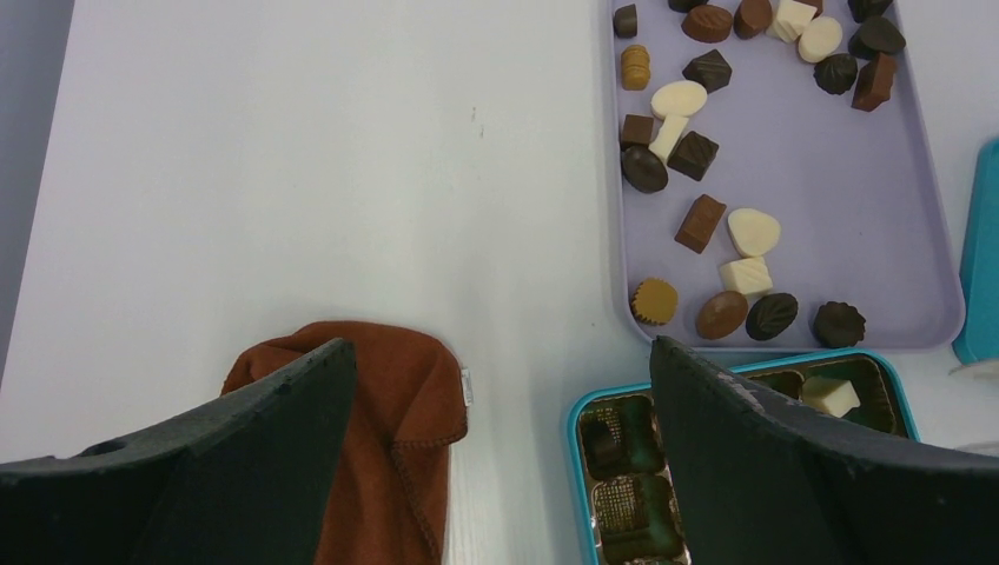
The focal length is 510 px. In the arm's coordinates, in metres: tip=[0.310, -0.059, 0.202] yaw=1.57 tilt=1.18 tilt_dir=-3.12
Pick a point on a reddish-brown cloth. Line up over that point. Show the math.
Reddish-brown cloth: at (386, 506)
Going straight down, the gripper lands at: (515, 397)
Gap right in the image ≈ -0.073 m
Gap up in the image ≈ -0.063 m
Image right, in the arm's axes = (cos(yaw), sin(yaw)) = (cos(1.57), sin(1.57)) = (0.001, 1.000)
Image up, in the arm's axes = (-sin(yaw), cos(yaw)) = (-1.000, 0.001)
Move = gap right * image right + gap up * image up = -0.073 * (0.001, 1.000) + (-0.063) * (-1.000, 0.001) = (0.063, -0.073) m
Target = tip + move = (0.310, -0.059) + (0.063, -0.073) = (0.373, -0.132) m
Distance to move = sqrt(0.063^2 + (-0.073)^2) = 0.096 m
Lined up already (within 0.02 m)? 0.096 >= 0.02, so no
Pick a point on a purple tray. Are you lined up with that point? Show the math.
Purple tray: at (824, 164)
Going straight down, the gripper lands at: (515, 397)
Gap right in the image ≈ 0.223 m
Gap up in the image ≈ 0.161 m
Image right, in the arm's axes = (cos(yaw), sin(yaw)) = (cos(1.57), sin(1.57)) = (0.001, 1.000)
Image up, in the arm's axes = (-sin(yaw), cos(yaw)) = (-1.000, 0.001)
Move = gap right * image right + gap up * image up = 0.223 * (0.001, 1.000) + 0.161 * (-1.000, 0.001) = (-0.161, 0.223) m
Target = tip + move = (0.310, -0.059) + (-0.161, 0.223) = (0.149, 0.164) m
Distance to move = sqrt((-0.161)^2 + 0.223^2) = 0.275 m
Lined up (within 0.02 m)? 0.275 >= 0.02, so no
